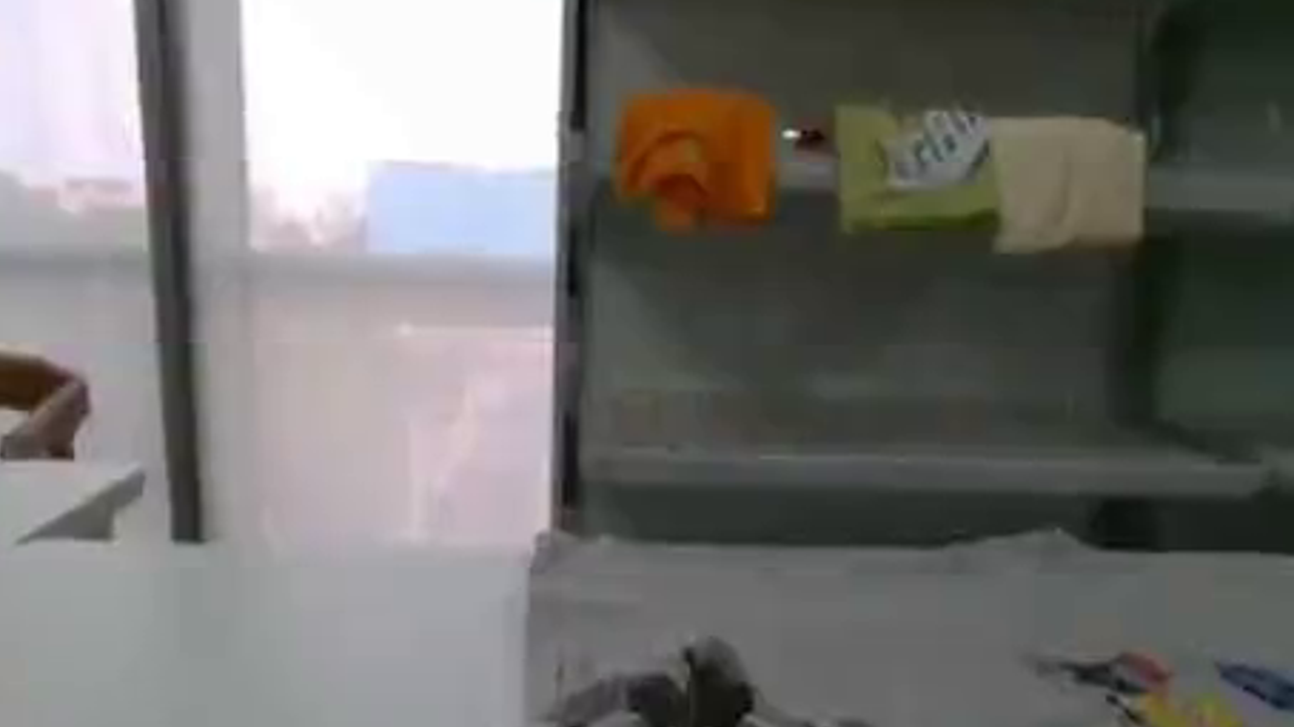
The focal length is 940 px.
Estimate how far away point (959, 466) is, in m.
1.177
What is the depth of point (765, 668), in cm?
45.5
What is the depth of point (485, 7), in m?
1.576
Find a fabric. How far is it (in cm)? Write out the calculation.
Pixel: (694, 146)
Edges: (617, 159), (773, 159)
Size in the image = 773 − 617 = 156 px
Actual size ≈ 18.2 cm
Distance = focal length × actual size ÷ size in the image = 940 × 18.2 ÷ 156 = 109.7 cm
